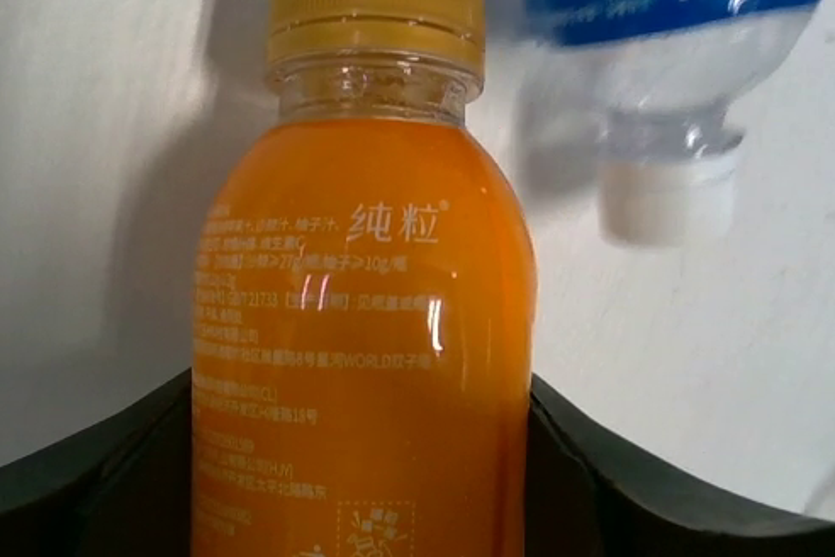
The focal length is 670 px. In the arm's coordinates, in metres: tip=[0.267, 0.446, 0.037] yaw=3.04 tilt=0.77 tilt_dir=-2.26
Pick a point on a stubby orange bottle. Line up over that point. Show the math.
Stubby orange bottle: pixel (357, 394)
Where the gripper would land: (330, 352)
Error right in the image ≈ -0.023 m, after correcting for the viewing angle (in raw pixels, the point is right of the landing spot)
Error up in the image ≈ 0.018 m, after correcting for the viewing angle (in raw pixels, the point is below the landing spot)
Image right, in the arm's axes = (cos(yaw), sin(yaw)) = (cos(3.04), sin(3.04)) = (-0.995, 0.101)
Image up, in the arm's axes = (-sin(yaw), cos(yaw)) = (-0.101, -0.995)
Move = error right · image right + error up · image up = -0.023 · (-0.995, 0.101) + 0.018 · (-0.101, -0.995) = (0.021, -0.020) m
Target = tip + move = (0.267, 0.446) + (0.021, -0.020) = (0.288, 0.426) m
Distance to move = √(0.021² + (-0.020)²) = 0.029 m
Already lined up (within 0.02 m)? 0.029 ≥ 0.02, so no
